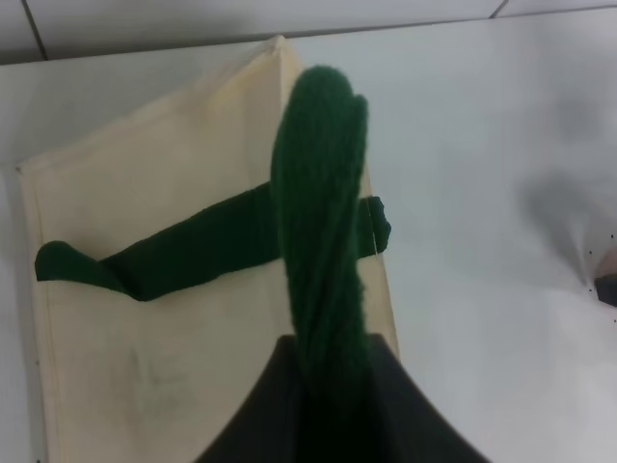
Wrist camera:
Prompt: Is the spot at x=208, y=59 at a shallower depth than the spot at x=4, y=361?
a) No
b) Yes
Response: a

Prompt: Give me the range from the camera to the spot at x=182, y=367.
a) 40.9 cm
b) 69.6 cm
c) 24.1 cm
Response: a

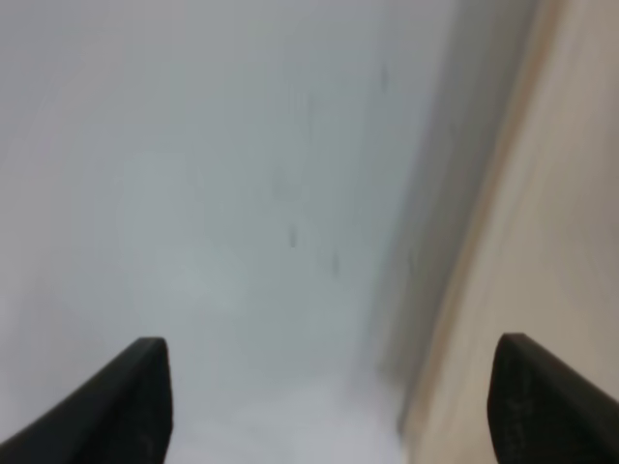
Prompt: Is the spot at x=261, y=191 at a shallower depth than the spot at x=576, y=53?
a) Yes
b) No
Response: b

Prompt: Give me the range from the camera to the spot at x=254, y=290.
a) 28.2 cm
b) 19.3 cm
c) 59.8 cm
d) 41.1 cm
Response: a

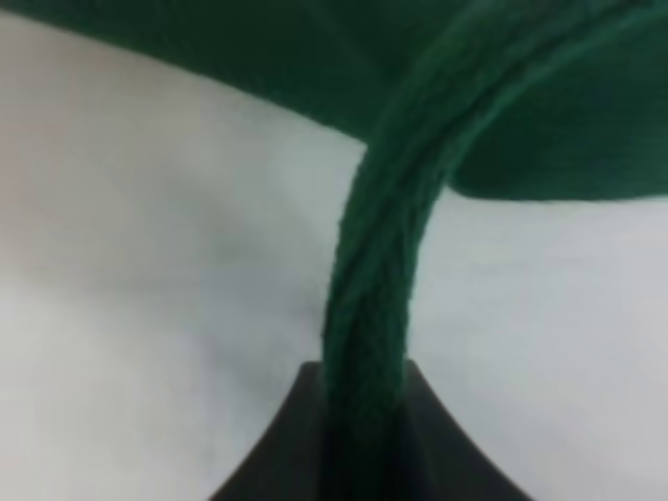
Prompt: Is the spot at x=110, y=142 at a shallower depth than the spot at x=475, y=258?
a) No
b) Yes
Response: b

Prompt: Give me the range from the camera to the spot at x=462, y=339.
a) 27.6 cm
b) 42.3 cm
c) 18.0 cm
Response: c

